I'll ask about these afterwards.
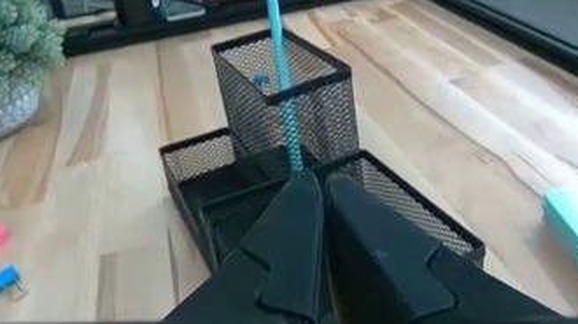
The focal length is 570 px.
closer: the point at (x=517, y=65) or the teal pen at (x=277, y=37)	teal pen at (x=277, y=37)
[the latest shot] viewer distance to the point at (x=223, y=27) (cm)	71.8
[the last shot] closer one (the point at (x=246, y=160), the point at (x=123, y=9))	point at (x=246, y=160)
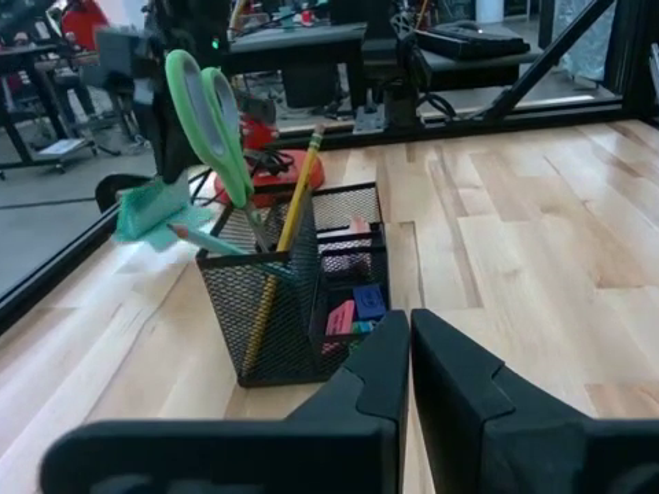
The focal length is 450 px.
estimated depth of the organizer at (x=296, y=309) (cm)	27.6
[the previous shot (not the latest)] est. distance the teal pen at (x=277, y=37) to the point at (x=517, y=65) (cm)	27.0
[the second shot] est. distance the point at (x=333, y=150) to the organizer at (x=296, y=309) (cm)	45.5
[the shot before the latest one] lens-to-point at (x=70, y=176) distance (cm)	45.1
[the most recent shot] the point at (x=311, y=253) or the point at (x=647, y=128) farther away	point at (x=647, y=128)
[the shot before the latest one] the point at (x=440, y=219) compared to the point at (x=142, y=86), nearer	point at (x=440, y=219)
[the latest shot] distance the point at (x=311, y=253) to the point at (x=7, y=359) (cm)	26.1
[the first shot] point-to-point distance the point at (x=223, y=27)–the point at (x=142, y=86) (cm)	17.6
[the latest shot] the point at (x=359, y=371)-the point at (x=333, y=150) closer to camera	point at (x=359, y=371)
